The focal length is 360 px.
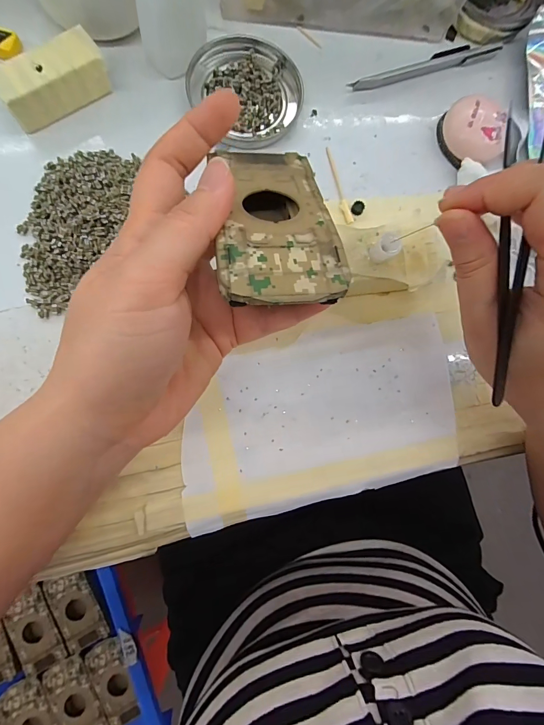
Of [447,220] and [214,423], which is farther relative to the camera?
[214,423]

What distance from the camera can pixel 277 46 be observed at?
0.857 ft

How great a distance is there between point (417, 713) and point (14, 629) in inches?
19.31

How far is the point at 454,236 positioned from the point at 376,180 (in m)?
0.130

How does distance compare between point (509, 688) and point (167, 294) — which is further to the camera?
point (509, 688)

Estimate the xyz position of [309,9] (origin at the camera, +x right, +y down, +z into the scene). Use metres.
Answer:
(0.028, -0.261, 0.266)

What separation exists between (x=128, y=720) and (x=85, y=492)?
48.1 cm

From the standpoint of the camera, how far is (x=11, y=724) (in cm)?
42.5

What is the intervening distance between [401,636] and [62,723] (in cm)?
48.0

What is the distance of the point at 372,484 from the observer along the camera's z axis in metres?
0.238

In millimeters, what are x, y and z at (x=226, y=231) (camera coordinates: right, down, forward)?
(-18, -51, 140)

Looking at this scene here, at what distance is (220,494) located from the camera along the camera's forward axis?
22.0 cm

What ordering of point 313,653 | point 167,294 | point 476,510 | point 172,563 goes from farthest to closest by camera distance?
point 476,510
point 172,563
point 313,653
point 167,294

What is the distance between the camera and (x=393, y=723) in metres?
0.170

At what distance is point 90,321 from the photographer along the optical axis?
122mm

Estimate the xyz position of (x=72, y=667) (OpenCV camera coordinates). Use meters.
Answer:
(-0.244, 0.373, 0.440)

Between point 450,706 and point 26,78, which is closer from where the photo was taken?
point 450,706

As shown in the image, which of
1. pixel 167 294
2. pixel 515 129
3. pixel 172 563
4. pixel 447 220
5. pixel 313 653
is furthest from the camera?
pixel 172 563

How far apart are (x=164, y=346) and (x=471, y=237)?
0.452 ft

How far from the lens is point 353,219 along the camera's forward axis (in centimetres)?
25.5

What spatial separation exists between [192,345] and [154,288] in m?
0.048

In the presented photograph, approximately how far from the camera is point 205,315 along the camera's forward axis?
6.74 inches

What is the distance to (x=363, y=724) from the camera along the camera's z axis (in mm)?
172
